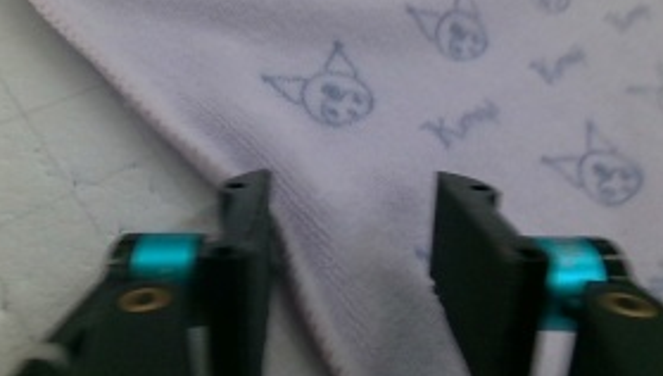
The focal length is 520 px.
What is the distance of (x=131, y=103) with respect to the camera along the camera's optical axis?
0.357 feet

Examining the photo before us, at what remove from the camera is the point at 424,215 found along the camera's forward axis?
0.12m

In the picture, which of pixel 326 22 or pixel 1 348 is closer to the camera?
pixel 1 348

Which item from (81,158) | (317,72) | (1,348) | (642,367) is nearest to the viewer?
(642,367)

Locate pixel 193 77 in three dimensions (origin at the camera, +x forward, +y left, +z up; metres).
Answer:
(0.116, 0.032, 0.025)

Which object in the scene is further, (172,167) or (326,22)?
(326,22)

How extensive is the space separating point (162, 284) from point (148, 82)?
0.06 m

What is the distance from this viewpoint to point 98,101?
118 millimetres

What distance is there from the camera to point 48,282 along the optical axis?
9.4cm

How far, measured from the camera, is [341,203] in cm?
10.5

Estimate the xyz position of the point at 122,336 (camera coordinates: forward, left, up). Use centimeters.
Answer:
(6.0, 2.5, -1.8)

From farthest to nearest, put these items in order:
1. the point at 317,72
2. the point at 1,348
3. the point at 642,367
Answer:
the point at 317,72 → the point at 1,348 → the point at 642,367

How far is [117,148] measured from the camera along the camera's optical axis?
113mm

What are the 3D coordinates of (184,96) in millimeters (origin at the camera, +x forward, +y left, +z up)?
(110, 32, 20)

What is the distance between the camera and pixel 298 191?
103mm

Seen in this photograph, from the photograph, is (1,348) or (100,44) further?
(100,44)

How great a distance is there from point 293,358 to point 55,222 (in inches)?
2.17

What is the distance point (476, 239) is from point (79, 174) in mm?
81

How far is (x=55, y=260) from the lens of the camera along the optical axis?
0.10m

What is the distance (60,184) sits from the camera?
4.12 inches

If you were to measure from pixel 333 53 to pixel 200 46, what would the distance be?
3.7 centimetres
